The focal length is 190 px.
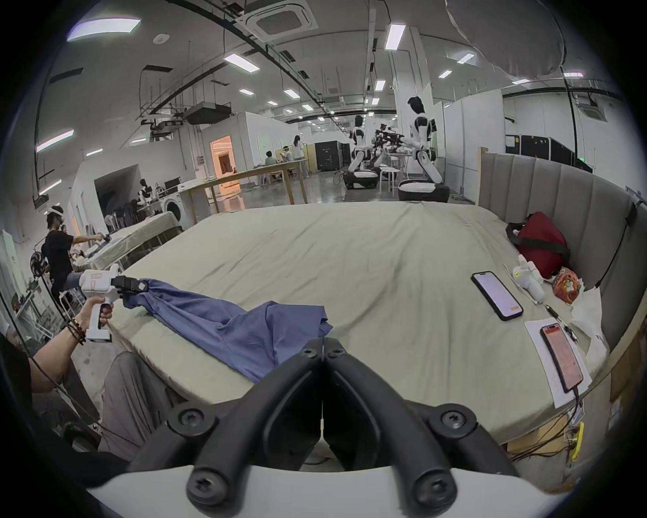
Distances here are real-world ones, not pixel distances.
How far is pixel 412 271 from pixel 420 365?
266mm

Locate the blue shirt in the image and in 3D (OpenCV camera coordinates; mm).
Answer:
(232, 332), at (-174, 138, 319)

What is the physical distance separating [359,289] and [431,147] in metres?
2.656

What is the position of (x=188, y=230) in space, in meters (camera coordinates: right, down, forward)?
(-0.986, -0.211, 1.167)

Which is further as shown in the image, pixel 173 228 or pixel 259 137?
pixel 259 137

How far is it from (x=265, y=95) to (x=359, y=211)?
29.312 feet

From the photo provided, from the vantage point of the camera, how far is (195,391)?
223mm

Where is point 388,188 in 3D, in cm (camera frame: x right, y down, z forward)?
(125.6, -137.6, 341.6)

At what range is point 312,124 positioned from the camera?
6.987m

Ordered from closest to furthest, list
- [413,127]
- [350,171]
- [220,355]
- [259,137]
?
[220,355] < [413,127] < [350,171] < [259,137]

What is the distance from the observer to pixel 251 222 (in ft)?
3.349

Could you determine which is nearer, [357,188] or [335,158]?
[357,188]

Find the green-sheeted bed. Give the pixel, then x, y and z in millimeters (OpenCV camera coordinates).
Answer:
(366, 266), at (116, 20, 505)

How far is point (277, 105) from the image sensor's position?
256.69 inches

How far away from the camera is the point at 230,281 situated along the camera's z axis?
0.515 m

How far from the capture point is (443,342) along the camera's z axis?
27.2 cm

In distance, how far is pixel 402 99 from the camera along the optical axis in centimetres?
400.5

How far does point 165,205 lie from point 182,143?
595.8 cm

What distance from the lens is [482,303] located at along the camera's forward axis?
1.064ft
